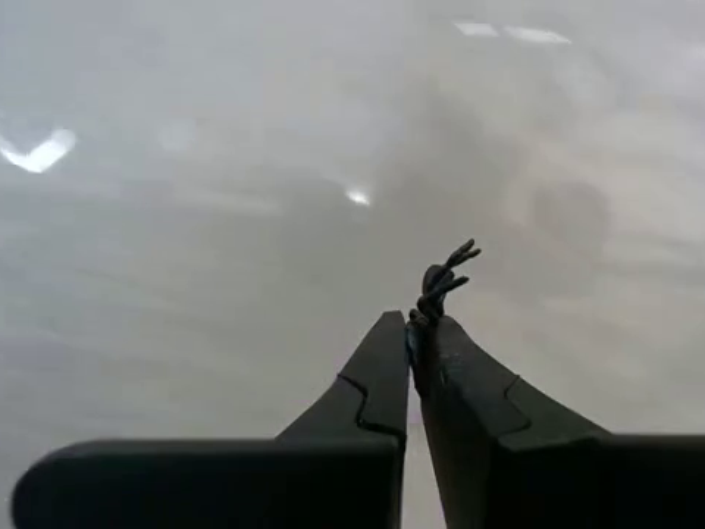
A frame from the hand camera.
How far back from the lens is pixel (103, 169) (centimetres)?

15.8 centimetres

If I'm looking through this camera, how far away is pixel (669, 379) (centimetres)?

14.9 centimetres

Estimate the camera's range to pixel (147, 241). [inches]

6.4 inches

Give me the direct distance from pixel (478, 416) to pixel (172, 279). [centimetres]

12.7 centimetres

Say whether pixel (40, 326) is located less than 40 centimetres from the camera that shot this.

yes

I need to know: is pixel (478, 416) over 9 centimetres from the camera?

no

